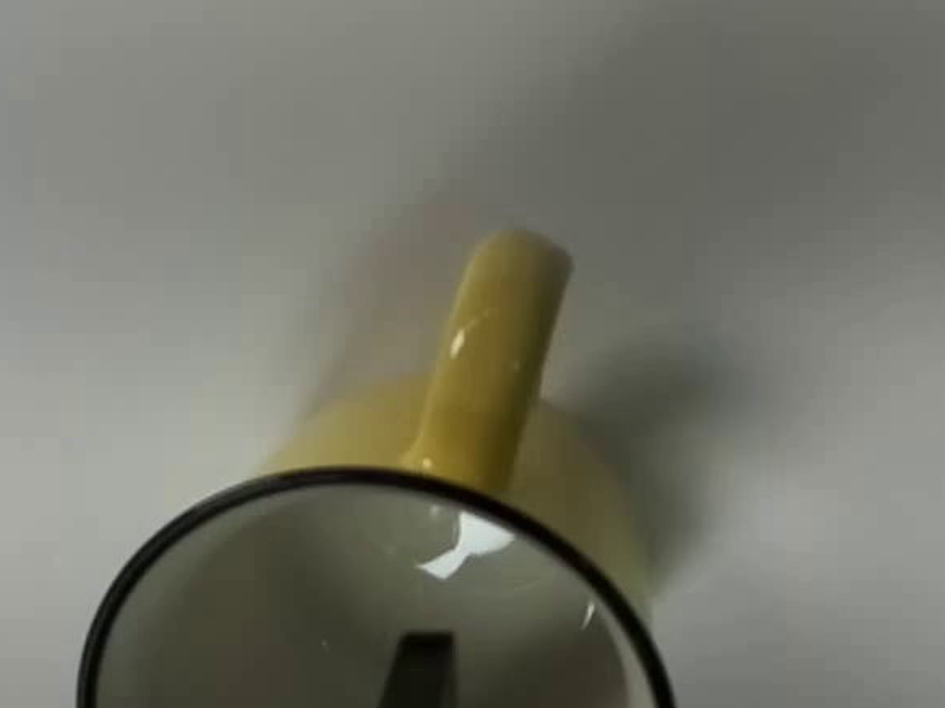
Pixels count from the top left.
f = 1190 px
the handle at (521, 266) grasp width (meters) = 0.016
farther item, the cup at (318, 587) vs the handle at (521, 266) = cup
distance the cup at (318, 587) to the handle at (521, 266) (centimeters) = 10.6
